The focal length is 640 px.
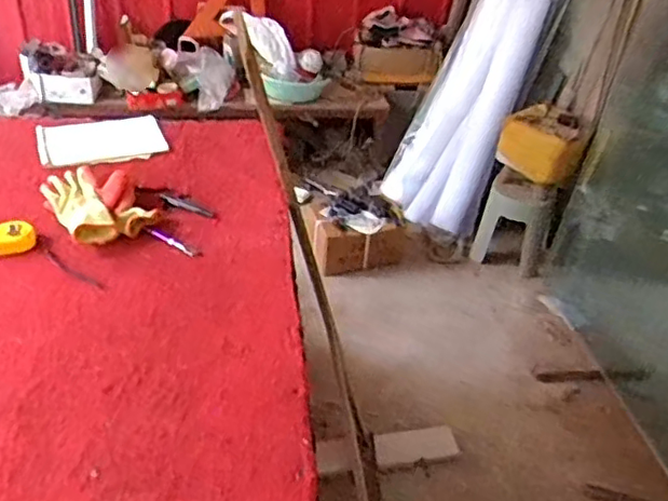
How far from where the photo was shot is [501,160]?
2749mm

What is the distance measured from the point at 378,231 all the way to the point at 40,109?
1.480m

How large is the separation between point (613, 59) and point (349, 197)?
4.036 feet

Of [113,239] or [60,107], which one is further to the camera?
[60,107]

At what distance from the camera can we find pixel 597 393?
2.107 metres

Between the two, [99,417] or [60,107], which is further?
[60,107]

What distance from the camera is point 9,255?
1.085 meters

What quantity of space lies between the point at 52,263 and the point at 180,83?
1.797 m

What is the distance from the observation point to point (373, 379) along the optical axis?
1.993 m

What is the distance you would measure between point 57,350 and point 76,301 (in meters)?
0.108

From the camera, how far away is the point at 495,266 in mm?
2665

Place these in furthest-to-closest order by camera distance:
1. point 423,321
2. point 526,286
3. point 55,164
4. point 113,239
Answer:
1. point 526,286
2. point 423,321
3. point 55,164
4. point 113,239

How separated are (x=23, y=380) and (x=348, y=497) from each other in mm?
973

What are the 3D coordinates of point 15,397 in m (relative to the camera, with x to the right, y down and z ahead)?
(-0.416, 0.193, 0.843)

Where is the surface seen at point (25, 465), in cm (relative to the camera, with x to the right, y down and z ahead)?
(-36.5, 25.4, 76.2)

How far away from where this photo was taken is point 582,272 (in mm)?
2743

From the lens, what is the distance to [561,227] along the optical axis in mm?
2747

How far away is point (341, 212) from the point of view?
247.5 cm

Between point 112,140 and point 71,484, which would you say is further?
point 112,140

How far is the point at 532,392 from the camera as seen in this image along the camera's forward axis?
209.0 cm

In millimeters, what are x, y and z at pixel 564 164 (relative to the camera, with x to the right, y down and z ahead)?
(988, -367, 2741)

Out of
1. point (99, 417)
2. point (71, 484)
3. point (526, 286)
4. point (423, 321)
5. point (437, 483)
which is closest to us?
point (71, 484)

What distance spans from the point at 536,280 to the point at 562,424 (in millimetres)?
777
